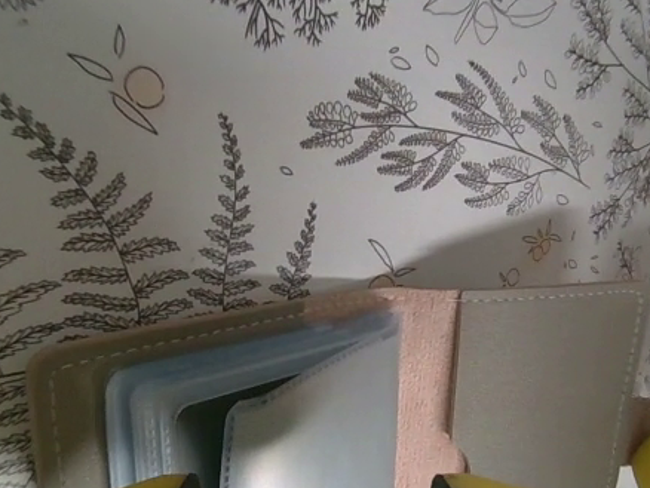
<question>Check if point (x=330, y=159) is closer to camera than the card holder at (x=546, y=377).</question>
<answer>yes</answer>
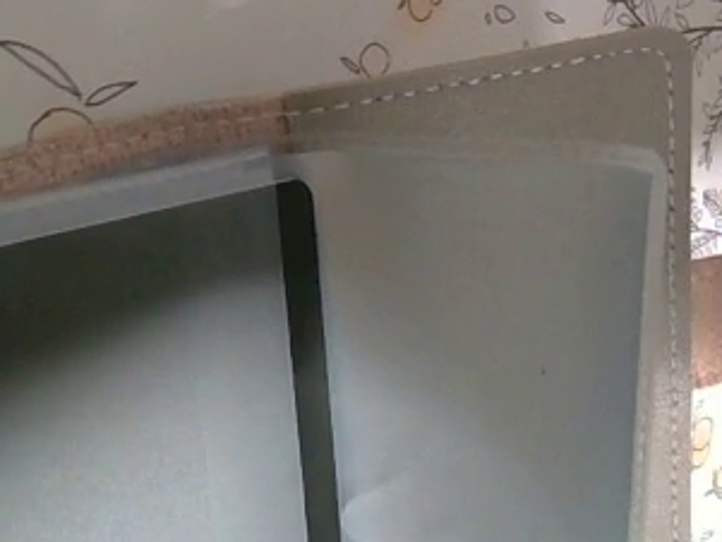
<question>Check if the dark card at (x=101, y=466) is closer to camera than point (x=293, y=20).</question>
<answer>yes</answer>
